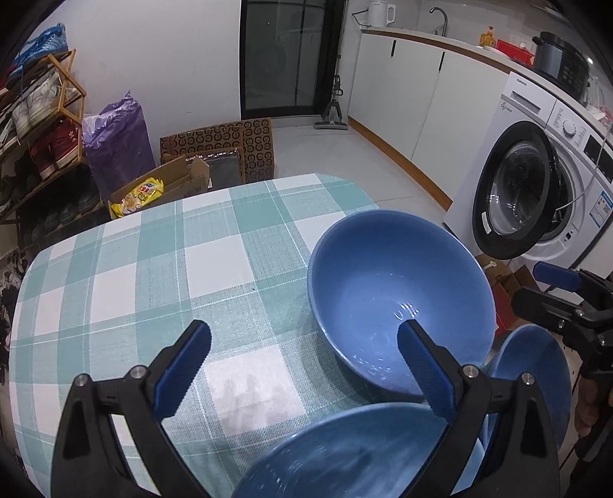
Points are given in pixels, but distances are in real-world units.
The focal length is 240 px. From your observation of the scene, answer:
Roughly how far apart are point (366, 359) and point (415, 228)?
0.14m

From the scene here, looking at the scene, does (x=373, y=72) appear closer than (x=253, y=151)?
No

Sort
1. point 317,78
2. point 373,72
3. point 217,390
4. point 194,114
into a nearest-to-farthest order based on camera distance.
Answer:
point 217,390
point 194,114
point 373,72
point 317,78

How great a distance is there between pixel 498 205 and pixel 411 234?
0.79 metres

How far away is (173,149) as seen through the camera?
0.79 metres

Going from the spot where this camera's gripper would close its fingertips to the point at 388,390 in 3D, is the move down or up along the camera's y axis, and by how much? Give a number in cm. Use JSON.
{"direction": "down", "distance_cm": 4.6}

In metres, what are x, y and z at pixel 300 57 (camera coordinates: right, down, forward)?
(-0.026, -1.376, 1.220)

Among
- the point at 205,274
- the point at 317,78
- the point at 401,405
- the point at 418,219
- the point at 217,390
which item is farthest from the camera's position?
the point at 317,78

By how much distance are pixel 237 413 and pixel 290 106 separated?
6.024 ft

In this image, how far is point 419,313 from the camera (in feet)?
0.74

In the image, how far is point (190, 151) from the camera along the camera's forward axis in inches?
32.45

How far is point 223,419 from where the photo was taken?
161mm

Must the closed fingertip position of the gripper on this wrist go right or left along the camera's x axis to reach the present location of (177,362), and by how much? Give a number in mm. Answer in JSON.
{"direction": "left", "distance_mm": 48}

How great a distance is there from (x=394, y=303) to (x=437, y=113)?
120.0 cm

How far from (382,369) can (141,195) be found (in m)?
0.74

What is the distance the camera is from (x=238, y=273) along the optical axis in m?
0.26

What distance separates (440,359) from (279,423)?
15.8 cm

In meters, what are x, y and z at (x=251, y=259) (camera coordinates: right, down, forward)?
(-0.063, 0.006, 0.275)

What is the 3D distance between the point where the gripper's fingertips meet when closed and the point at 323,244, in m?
0.07

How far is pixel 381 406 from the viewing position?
10.7cm

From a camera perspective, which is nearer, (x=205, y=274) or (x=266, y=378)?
(x=266, y=378)

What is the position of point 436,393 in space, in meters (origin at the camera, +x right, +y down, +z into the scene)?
(0.051, 0.053, 0.068)

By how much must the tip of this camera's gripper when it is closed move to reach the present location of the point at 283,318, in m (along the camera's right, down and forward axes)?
(-0.021, 0.030, 0.101)

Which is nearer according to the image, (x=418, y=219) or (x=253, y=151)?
(x=418, y=219)

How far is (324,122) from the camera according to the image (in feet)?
5.28

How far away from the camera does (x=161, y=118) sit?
0.71m

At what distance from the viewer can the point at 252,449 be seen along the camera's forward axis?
14.7 cm
